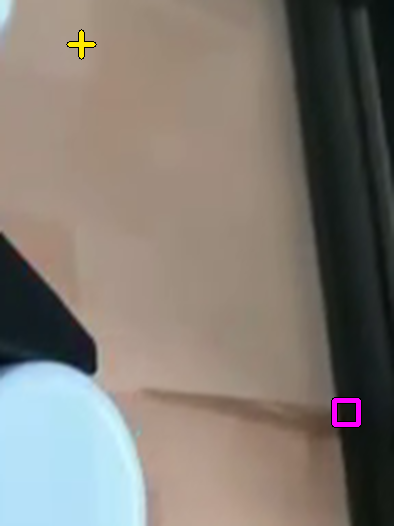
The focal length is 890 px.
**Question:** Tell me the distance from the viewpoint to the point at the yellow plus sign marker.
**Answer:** 27.6 centimetres.

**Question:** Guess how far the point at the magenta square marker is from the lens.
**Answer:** 29.8 centimetres or so.

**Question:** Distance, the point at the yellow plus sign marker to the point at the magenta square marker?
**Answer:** Straight line: 14.1 centimetres.

